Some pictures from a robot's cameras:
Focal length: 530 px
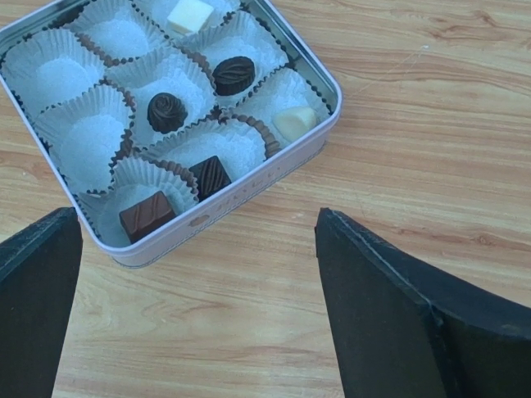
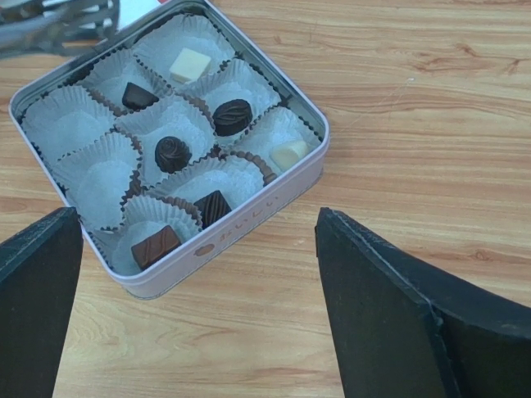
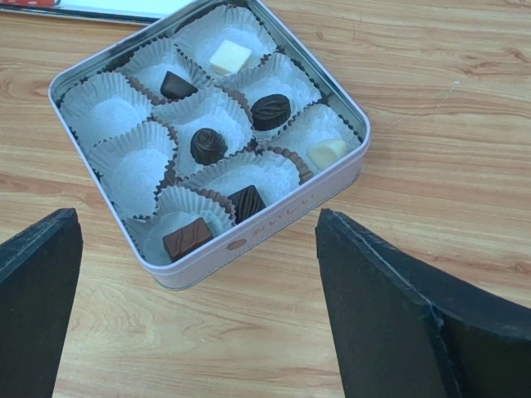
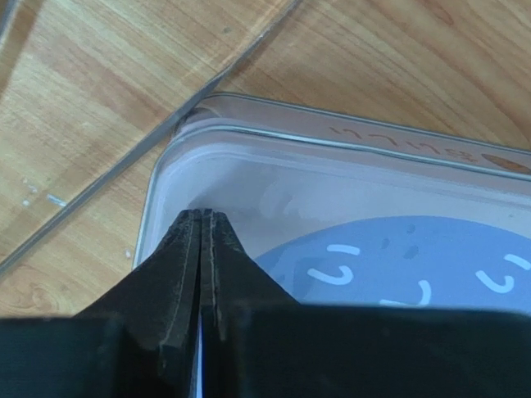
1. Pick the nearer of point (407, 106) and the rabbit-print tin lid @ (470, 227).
the rabbit-print tin lid @ (470, 227)
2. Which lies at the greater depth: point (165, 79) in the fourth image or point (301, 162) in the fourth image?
point (165, 79) in the fourth image
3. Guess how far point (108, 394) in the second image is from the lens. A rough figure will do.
roughly 356 millimeters
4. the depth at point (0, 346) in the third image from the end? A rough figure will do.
roughly 91 millimeters
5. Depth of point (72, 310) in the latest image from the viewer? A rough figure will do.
roughly 237 millimeters
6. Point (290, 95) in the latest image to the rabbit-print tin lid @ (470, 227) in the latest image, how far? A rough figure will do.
roughly 83 millimeters
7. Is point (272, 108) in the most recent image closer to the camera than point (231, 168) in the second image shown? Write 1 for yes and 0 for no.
1
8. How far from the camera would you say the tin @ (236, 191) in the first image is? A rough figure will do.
roughly 333 millimeters
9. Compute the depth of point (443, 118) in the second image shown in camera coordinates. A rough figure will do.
roughly 441 millimeters
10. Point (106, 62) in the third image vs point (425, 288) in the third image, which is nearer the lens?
point (425, 288) in the third image
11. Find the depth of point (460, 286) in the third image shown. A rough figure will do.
roughly 94 millimeters
